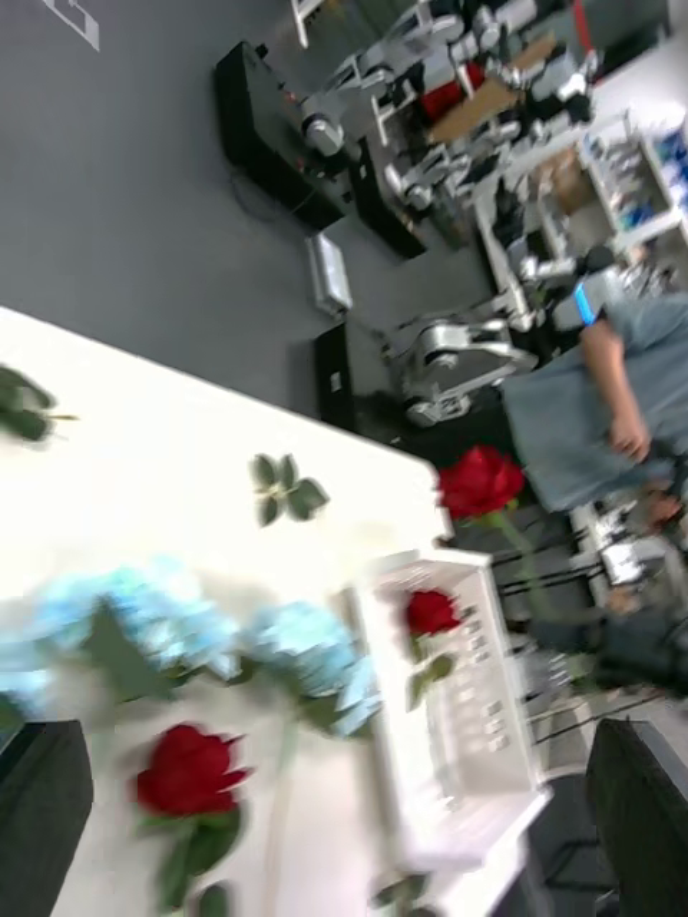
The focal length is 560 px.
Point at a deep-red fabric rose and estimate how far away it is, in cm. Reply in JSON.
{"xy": [430, 612], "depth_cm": 82.3}
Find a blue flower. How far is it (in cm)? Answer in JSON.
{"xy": [318, 651], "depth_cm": 57.5}
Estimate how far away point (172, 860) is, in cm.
43.4
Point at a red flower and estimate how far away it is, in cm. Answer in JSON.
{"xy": [185, 768], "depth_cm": 43.0}
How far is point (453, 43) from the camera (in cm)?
228.3
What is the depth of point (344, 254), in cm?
314.5
